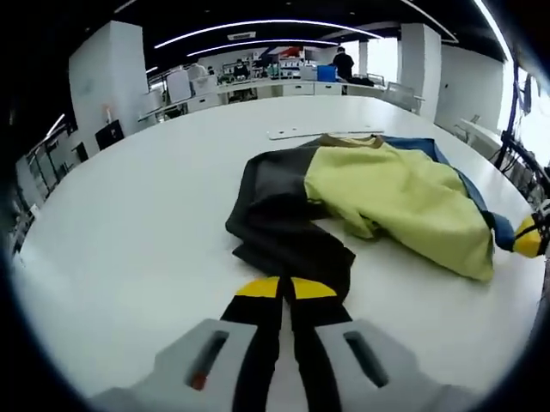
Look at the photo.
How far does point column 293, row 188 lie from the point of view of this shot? ~17.6 cm
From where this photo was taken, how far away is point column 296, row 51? ~445.8 cm
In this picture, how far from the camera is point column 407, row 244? ~13.4 cm
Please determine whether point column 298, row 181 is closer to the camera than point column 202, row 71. yes
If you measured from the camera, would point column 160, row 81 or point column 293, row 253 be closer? point column 293, row 253
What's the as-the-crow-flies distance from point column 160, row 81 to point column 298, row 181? ~687.8 cm
